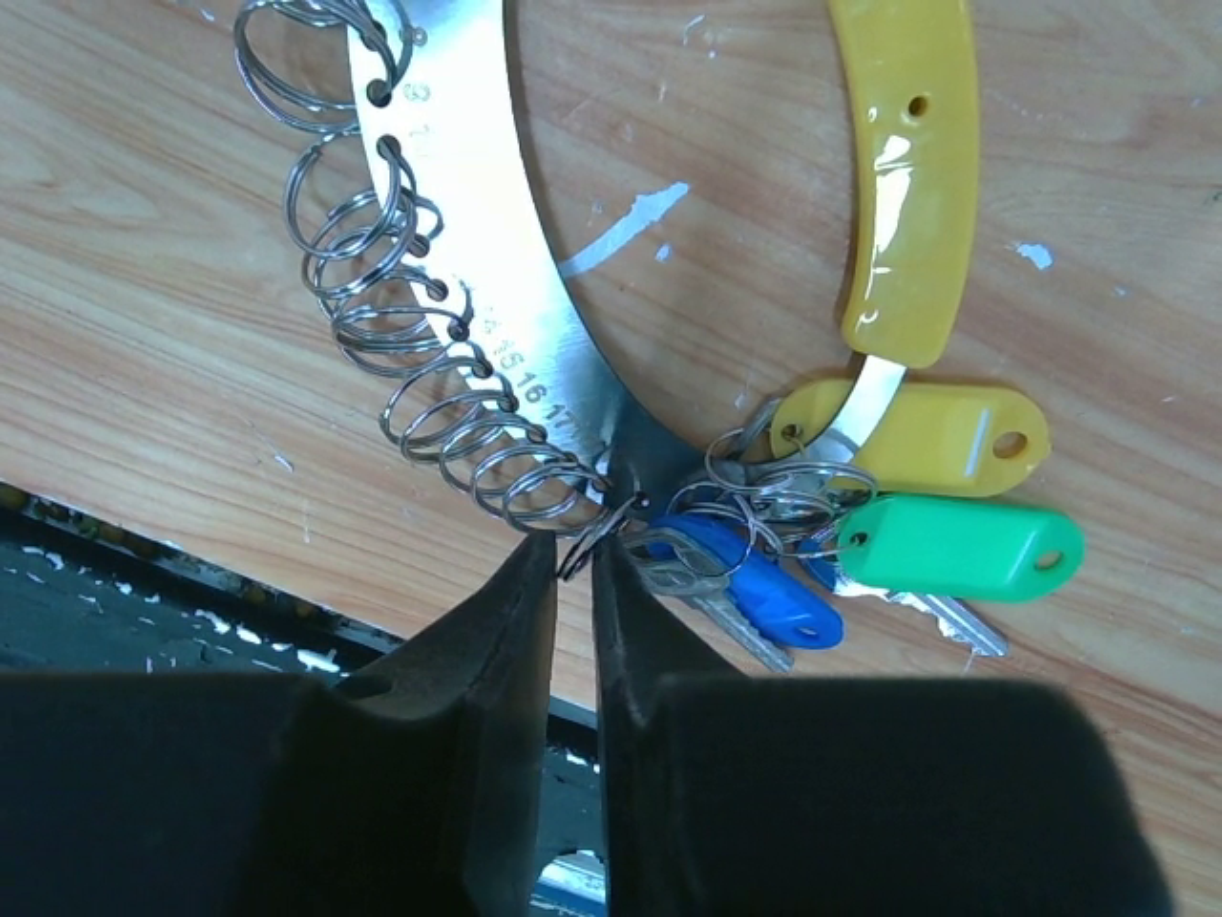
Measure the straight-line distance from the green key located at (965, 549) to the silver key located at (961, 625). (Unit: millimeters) 23
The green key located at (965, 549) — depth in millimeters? 144
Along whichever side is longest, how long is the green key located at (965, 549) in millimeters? 49
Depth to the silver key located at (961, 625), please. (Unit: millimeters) 157
